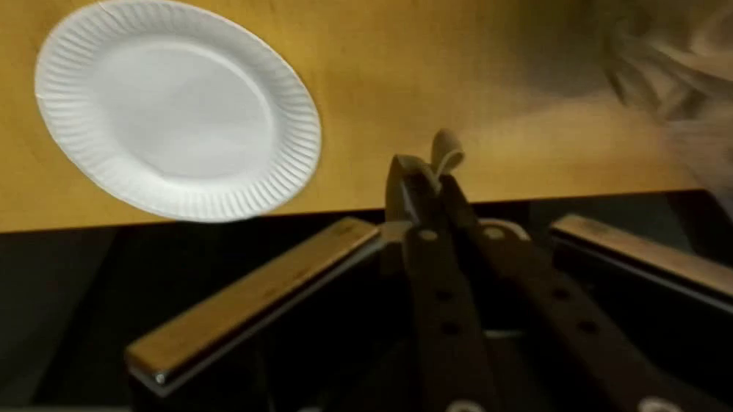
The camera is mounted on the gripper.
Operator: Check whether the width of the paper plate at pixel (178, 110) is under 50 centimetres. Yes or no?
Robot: yes
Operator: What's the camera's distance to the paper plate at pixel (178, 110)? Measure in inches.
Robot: 16.9 inches
